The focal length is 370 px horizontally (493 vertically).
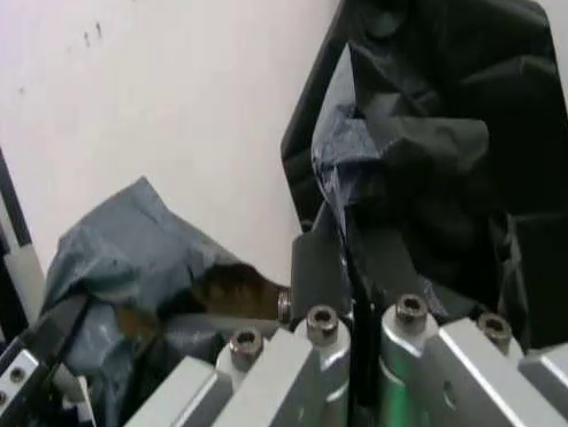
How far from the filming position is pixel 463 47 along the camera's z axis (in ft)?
1.184

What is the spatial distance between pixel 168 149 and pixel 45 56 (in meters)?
0.276

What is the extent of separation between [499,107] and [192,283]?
1.024 ft

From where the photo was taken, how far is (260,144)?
1.709 ft

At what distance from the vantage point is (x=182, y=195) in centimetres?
59.5

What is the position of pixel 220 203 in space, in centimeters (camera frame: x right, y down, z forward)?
(-9.5, -1.2, 56.8)

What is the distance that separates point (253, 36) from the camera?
496 mm

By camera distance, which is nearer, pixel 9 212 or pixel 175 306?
pixel 175 306

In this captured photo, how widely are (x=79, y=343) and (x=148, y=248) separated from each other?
49 mm

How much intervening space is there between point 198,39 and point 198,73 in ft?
0.111

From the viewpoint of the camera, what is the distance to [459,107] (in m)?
0.376

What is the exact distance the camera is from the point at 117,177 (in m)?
0.646

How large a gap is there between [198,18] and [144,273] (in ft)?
1.315

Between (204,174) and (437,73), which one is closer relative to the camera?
(437,73)

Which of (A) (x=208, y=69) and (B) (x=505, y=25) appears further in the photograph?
(A) (x=208, y=69)

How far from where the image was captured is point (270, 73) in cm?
49.5

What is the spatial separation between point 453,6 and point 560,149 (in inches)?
5.55

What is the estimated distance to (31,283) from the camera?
1083mm

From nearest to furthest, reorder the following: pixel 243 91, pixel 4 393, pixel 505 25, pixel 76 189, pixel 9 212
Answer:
1. pixel 4 393
2. pixel 505 25
3. pixel 243 91
4. pixel 76 189
5. pixel 9 212

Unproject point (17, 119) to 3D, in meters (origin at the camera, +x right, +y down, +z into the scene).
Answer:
(-0.499, -0.133, 0.720)

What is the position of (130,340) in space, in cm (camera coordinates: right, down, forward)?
(-8.0, 4.9, 19.7)

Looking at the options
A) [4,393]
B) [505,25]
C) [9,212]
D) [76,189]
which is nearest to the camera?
[4,393]

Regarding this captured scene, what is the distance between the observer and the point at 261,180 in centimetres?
53.1
